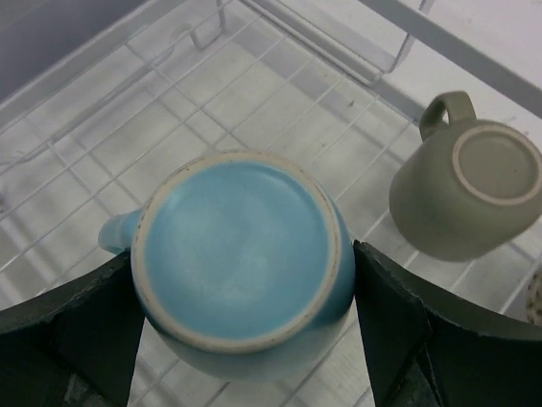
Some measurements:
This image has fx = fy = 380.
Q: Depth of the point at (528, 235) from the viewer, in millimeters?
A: 253 mm.
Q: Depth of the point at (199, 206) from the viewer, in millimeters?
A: 114 mm.
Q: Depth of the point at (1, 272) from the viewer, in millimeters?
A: 251 mm.
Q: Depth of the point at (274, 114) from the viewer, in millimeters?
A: 293 mm.
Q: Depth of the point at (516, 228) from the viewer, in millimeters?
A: 161 mm.
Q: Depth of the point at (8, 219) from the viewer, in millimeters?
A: 265 mm.
